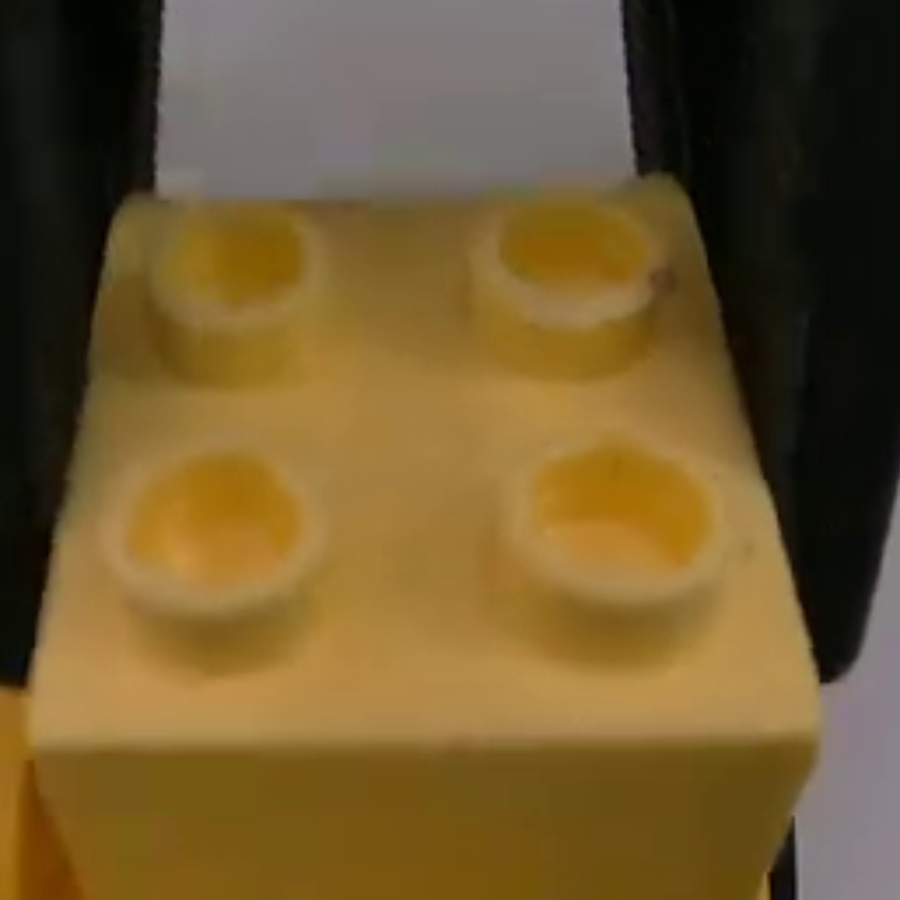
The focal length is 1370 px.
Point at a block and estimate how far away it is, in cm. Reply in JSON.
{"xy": [425, 628], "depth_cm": 6.0}
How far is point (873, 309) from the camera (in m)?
0.059
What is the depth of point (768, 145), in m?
0.063
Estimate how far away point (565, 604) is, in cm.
5.7
